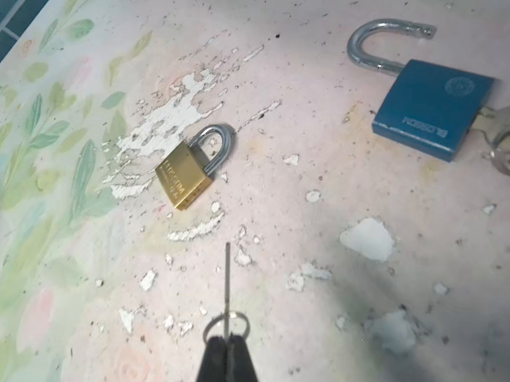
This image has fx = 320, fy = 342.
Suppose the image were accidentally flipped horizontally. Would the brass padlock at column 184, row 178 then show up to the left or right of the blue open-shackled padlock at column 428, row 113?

right

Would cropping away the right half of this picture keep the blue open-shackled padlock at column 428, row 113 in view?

no

